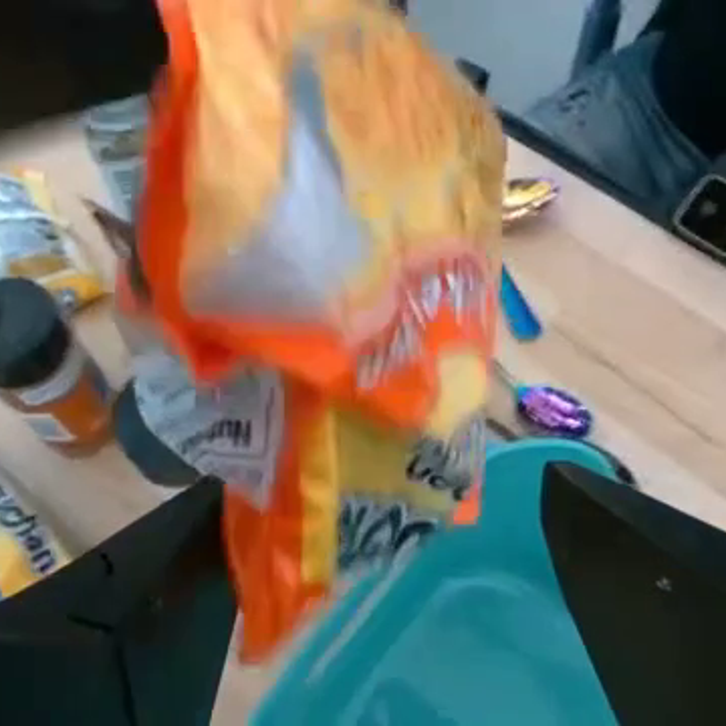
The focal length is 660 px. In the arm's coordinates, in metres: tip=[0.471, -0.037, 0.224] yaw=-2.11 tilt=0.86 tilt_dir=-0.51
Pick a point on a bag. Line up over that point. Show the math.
Bag: pixel (317, 245)
Where the gripper would land: (390, 483)
Error right in the picture ≈ -0.009 m
Error up in the picture ≈ 0.009 m
Picture right, in the arm's axes = (cos(yaw), sin(yaw)) = (cos(-2.11), sin(-2.11)) = (-0.513, -0.858)
Picture up, in the arm's axes = (-sin(yaw), cos(yaw)) = (0.858, -0.513)
Move = error right × picture right + error up × picture up = -0.009 × (-0.513, -0.858) + 0.009 × (0.858, -0.513) = (0.012, 0.003) m
New position = tip + move = (0.471, -0.037) + (0.012, 0.003) = (0.483, -0.034) m
Distance to move = √(0.012² + 0.003²) = 0.012 m
Lined up to begin with (within 0.02 m)? 0.012 < 0.02, so yes
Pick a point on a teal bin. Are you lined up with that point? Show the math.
Teal bin: pixel (442, 646)
Where the gripper would land: (390, 483)
Error right in the picture ≈ 0.034 m
Error up in the picture ≈ 0.001 m
Picture right, in the arm's axes = (cos(yaw), sin(yaw)) = (cos(-2.11), sin(-2.11)) = (-0.513, -0.858)
Picture up, in the arm's axes = (-sin(yaw), cos(yaw)) = (0.858, -0.513)
Move = error right × picture right + error up × picture up = 0.034 × (-0.513, -0.858) + 0.001 × (0.858, -0.513) = (-0.017, -0.030) m
New position = tip + move = (0.471, -0.037) + (-0.017, -0.030) = (0.454, -0.067) m
Distance to move = √((-0.017)² + (-0.030)²) = 0.034 m
Lined up (within 0.02 m)? 0.034 ≥ 0.02, so no
